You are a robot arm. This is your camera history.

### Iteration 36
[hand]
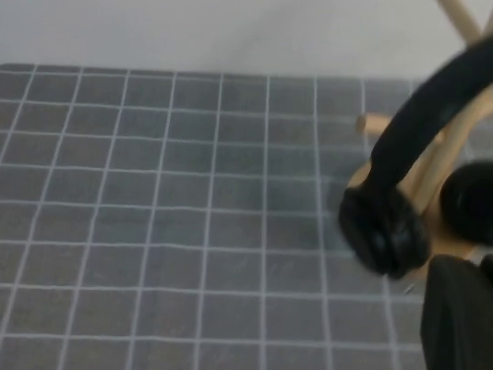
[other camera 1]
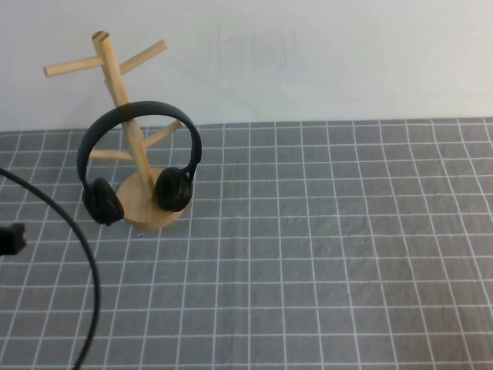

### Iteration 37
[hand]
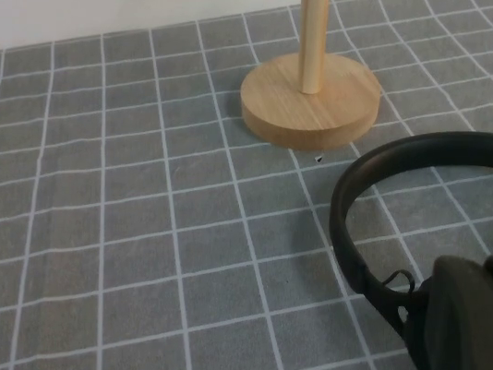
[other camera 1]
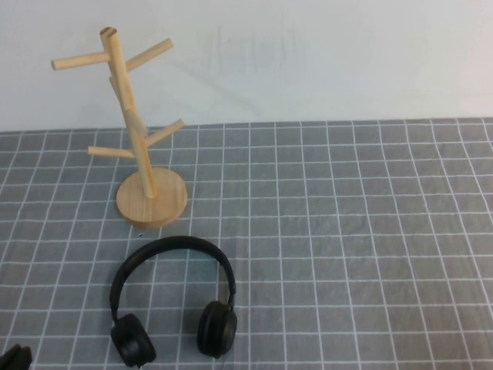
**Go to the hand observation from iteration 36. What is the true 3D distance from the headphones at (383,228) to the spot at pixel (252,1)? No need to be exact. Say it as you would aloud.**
Twenty-eight centimetres

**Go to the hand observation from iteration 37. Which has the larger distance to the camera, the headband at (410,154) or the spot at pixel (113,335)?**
The headband at (410,154)

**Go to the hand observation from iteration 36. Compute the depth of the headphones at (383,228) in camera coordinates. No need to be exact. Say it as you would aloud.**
Thirty-four centimetres

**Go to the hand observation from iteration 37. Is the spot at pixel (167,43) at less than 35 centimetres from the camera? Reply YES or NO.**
NO

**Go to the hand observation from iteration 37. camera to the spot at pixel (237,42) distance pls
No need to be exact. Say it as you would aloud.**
Fifty-seven centimetres

